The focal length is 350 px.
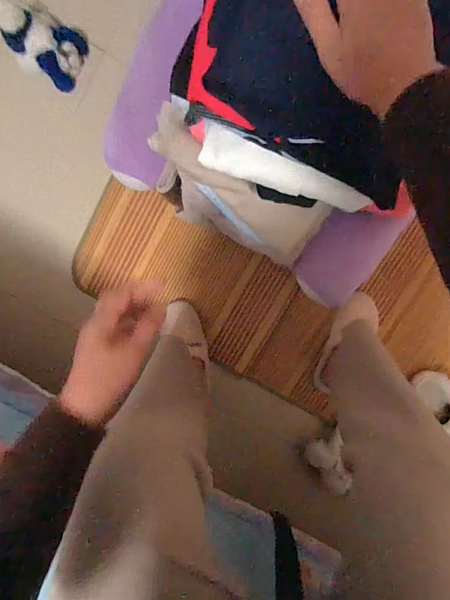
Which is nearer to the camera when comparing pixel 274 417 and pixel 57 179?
pixel 274 417

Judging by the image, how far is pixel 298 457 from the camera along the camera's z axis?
0.880m

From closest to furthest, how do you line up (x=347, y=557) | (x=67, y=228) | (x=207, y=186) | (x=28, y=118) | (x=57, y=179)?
(x=207, y=186) < (x=347, y=557) < (x=28, y=118) < (x=57, y=179) < (x=67, y=228)

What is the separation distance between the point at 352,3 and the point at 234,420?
0.825m

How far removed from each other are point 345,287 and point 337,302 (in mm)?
29

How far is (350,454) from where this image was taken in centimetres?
84.1

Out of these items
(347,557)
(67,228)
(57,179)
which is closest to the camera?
(347,557)

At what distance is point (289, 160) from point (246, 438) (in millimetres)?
691

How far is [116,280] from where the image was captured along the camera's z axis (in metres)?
0.884

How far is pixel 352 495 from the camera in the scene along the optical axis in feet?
2.698

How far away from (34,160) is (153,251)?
0.516m

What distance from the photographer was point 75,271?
907 mm

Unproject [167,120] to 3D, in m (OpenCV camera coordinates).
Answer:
(-0.089, -0.281, 0.569)

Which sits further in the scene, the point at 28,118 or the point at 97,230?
the point at 28,118

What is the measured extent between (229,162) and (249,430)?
0.670 m

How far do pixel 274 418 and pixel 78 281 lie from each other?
1.994 feet

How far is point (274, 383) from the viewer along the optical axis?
0.901 meters

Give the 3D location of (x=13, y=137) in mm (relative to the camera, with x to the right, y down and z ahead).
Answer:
(-584, -447, 1017)

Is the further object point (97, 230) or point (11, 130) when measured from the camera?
point (11, 130)

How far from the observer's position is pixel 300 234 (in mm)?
644

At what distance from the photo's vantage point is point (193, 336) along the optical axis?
84.6 cm

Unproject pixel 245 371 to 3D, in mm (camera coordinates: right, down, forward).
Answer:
(52, 181, 891)

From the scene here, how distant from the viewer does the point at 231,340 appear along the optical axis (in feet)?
2.899
